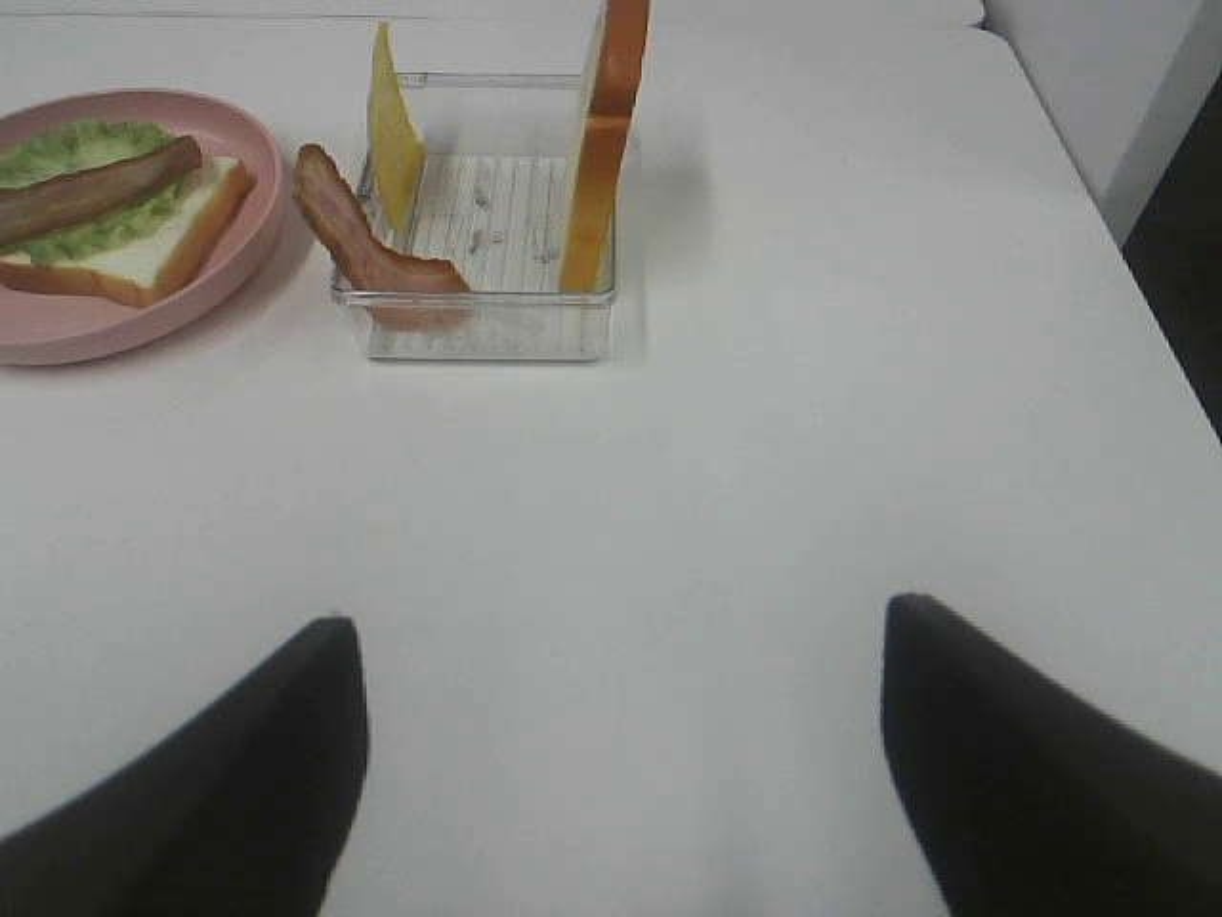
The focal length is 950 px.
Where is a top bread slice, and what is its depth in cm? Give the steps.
Position in the image: (617, 46)
Endpoints: (576, 139), (623, 148)
Apparent span = √((623 - 576)² + (148 - 139)²) = 48 px
Physical span ≈ 2.1 cm
Depth = focal length · physical span / apparent span = 950 · 2.1 / 48 = 41.6 cm
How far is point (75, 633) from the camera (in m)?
0.375
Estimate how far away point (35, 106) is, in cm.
54.9
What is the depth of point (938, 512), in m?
0.415
